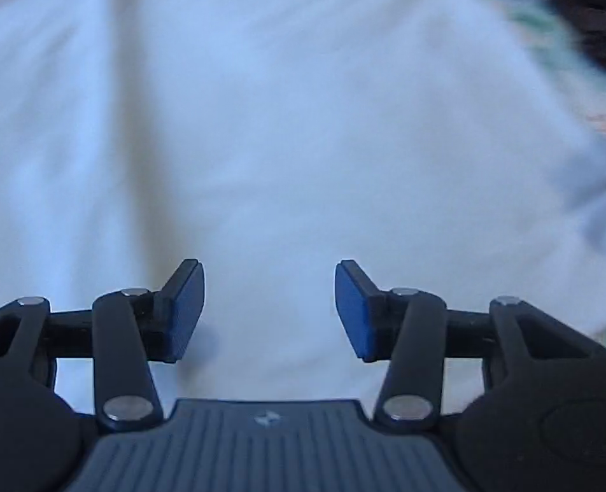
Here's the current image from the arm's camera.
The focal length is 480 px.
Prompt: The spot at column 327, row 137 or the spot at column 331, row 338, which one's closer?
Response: spot at column 331, row 338

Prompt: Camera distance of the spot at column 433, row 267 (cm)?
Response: 26.6

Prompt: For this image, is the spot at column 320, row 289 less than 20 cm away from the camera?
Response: No.

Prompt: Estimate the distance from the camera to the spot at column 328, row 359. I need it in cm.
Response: 22.2

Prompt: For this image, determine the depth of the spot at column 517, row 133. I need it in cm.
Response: 35.7

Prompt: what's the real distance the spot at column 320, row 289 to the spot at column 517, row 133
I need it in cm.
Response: 23.2

